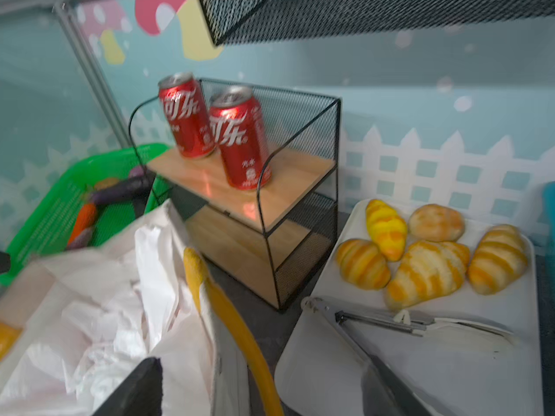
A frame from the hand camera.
### Please report how much more distance separates the camera from pixel column 353, row 187 than from pixel column 142, row 350. Use cm. Tell me briefly.
Just about 34.8 cm.

### Estimate depth: pixel column 267, row 81. Use cm. Tell me briefly.
Looks like 54.7 cm.

### So how far away from us is pixel column 258, row 223 in this picture? Use cm. Tell me briefly.
Around 35.1 cm.

